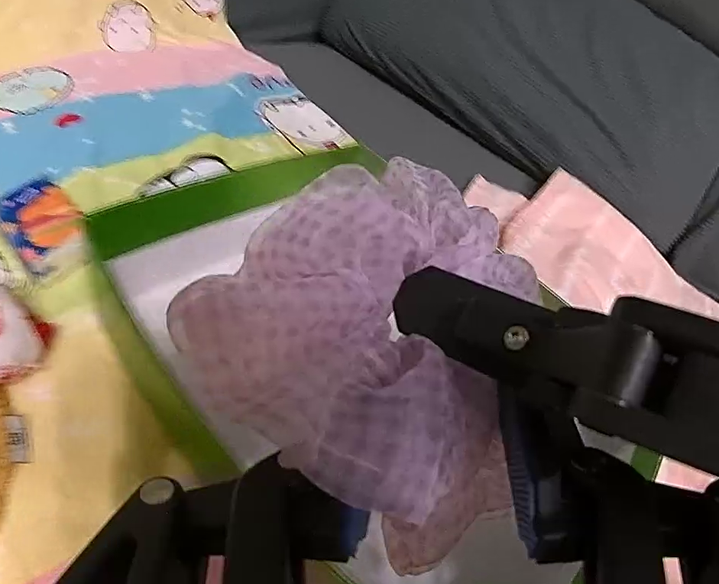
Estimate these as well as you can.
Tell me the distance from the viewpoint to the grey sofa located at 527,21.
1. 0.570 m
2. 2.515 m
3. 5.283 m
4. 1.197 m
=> 1
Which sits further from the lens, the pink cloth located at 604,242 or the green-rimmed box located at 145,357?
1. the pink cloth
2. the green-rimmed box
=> 1
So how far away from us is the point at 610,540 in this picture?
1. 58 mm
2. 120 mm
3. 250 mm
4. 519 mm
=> 1
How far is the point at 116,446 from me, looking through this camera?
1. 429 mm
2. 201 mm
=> 2
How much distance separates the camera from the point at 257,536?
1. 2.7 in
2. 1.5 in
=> 1
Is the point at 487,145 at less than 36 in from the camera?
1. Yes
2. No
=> 1
